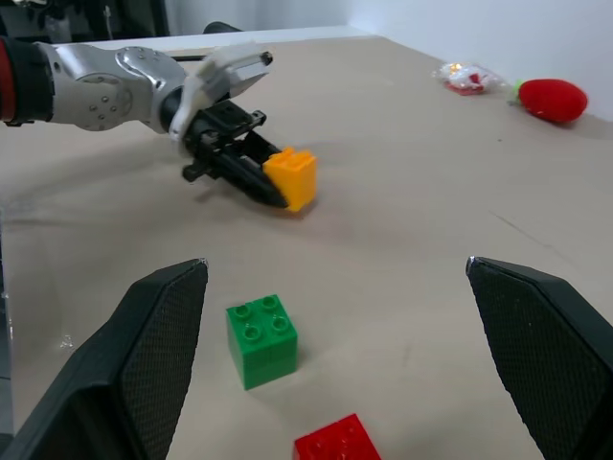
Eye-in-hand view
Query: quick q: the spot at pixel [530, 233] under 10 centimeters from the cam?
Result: no
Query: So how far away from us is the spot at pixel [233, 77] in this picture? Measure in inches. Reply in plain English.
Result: The spot at pixel [233, 77] appears at a camera distance of 11.6 inches.
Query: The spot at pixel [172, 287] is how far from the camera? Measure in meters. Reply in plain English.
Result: In camera coordinates, the spot at pixel [172, 287] has a depth of 0.075 meters.
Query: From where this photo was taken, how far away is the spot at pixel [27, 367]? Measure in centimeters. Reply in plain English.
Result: The depth of the spot at pixel [27, 367] is 20.8 centimeters.
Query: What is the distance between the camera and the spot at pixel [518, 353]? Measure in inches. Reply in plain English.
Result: The camera is separated from the spot at pixel [518, 353] by 3.1 inches.
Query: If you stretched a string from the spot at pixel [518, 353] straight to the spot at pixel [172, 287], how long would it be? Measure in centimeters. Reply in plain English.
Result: The vector from the spot at pixel [518, 353] to the spot at pixel [172, 287] has a length of 7.2 centimeters.
